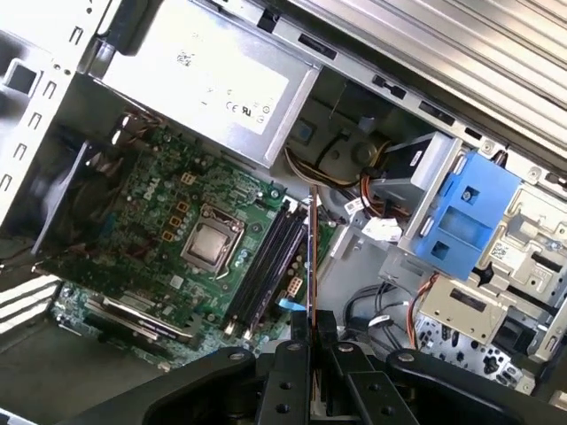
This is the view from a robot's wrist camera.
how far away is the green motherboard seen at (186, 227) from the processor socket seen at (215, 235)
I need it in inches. Approx. 1.3 in.
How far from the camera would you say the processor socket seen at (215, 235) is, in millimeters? Approx. 385 mm.
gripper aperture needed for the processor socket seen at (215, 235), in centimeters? Approx. 5.0 cm.
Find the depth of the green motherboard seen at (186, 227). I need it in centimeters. Approx. 38.7 cm.
